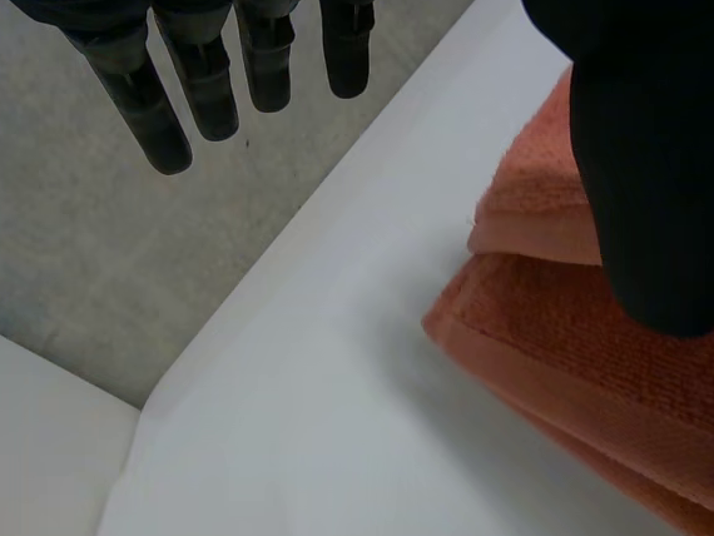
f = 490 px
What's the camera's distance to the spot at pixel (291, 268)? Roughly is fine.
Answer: 47 cm.
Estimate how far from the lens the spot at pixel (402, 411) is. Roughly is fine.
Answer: 21 cm.
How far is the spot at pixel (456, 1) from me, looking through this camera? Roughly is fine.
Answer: 61 cm.
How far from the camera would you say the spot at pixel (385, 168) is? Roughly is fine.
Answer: 45 cm.
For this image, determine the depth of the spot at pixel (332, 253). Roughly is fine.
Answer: 41 cm.
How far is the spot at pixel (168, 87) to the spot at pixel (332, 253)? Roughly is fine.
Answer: 31 cm.
